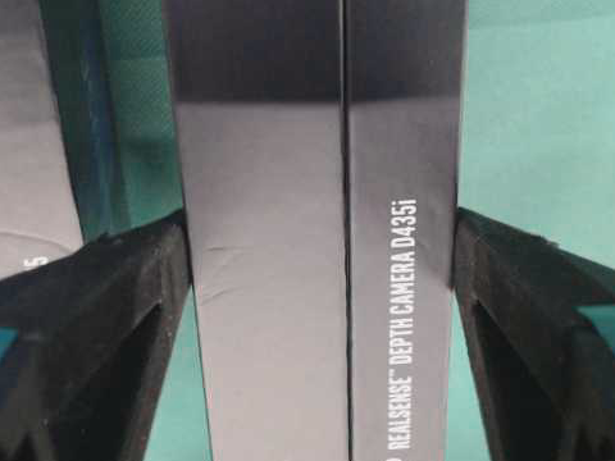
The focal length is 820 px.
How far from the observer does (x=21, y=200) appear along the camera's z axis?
0.17 m

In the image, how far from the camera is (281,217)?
0.16 meters

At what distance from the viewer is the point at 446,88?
0.487 feet

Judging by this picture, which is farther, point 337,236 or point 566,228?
point 566,228

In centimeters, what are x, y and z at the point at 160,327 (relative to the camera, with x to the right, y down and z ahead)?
(-2.6, 1.7, 14.7)

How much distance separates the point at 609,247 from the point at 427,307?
167 millimetres

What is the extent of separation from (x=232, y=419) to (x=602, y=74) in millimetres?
174

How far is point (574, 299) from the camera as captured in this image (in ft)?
0.36

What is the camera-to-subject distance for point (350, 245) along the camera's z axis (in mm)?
161

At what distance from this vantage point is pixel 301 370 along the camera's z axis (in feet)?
0.56

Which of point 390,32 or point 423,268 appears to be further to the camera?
point 423,268

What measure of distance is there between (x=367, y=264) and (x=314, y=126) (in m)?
0.03

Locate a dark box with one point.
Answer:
[319, 191]

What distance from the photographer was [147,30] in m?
0.24

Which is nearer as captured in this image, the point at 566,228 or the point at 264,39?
the point at 264,39

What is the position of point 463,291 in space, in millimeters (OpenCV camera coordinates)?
(31, 12, 162)

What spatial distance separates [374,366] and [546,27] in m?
0.14

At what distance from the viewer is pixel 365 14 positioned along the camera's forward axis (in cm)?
14.1
